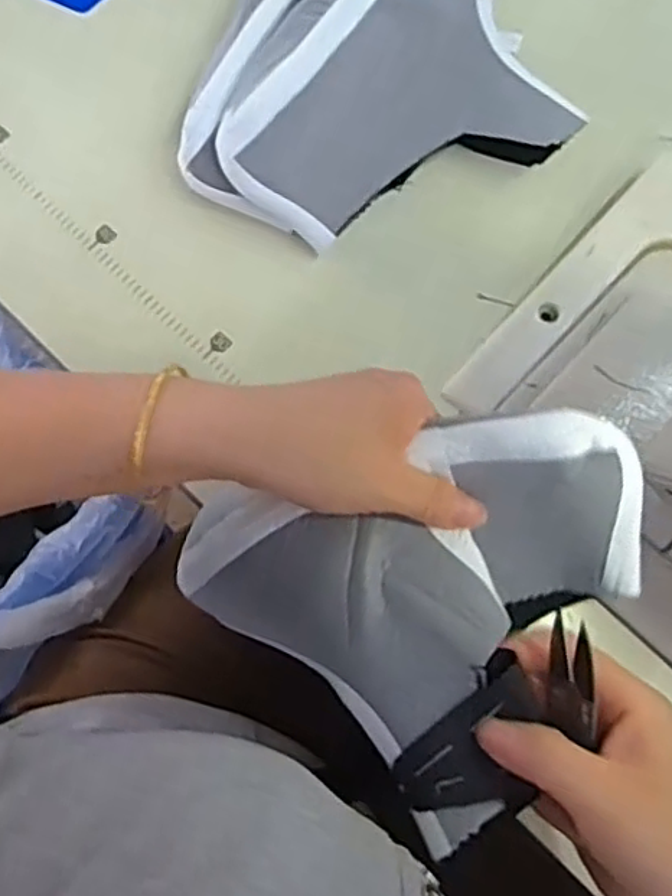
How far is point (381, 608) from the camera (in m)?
0.33
